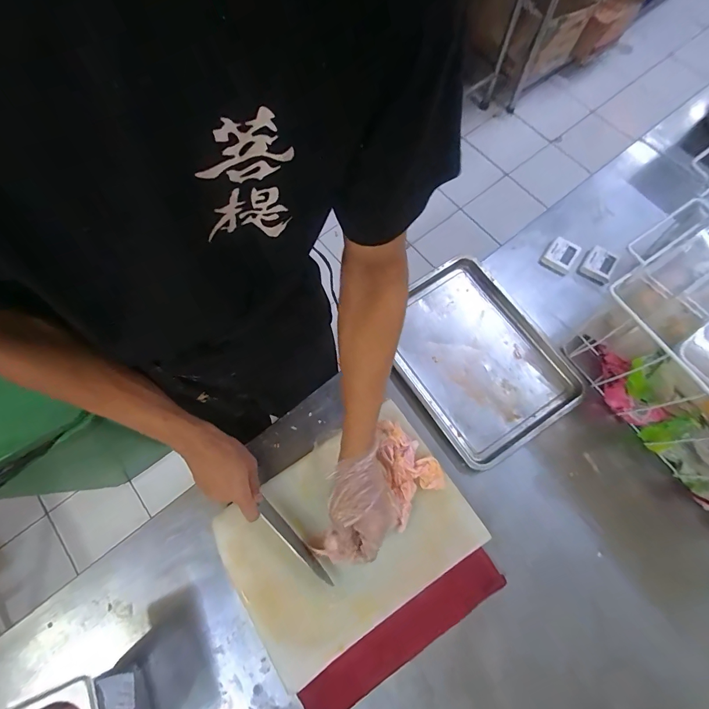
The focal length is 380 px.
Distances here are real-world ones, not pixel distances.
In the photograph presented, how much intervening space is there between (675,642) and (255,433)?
0.647 m

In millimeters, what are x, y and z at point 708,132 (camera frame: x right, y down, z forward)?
(746, -466, 846)

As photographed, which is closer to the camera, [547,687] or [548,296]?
[547,687]

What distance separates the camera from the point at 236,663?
1.640ft

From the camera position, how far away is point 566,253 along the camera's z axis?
71.9 centimetres

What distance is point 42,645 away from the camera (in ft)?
1.616

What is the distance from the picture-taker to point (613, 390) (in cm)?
61.1

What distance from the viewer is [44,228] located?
332 millimetres

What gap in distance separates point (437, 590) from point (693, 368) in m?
0.436

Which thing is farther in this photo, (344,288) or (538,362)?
(538,362)

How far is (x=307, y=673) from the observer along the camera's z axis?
0.499m

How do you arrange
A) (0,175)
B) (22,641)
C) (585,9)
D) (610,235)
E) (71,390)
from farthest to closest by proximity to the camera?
(585,9), (610,235), (22,641), (71,390), (0,175)

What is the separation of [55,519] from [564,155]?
2.570 meters

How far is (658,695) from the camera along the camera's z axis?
47.0 cm

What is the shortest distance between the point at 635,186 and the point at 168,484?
5.108 feet

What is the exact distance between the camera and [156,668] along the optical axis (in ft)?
1.664

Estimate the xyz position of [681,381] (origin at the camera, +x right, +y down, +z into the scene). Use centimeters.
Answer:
(41.6, 3.7, 49.7)

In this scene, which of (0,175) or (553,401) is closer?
(0,175)

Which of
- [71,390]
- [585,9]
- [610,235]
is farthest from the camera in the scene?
[585,9]

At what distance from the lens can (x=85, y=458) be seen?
1.156 meters

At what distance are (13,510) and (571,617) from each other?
164.9cm

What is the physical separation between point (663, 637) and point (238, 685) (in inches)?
22.61

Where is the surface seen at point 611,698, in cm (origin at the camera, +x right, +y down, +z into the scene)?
(32.7, 43.9, 47.6)
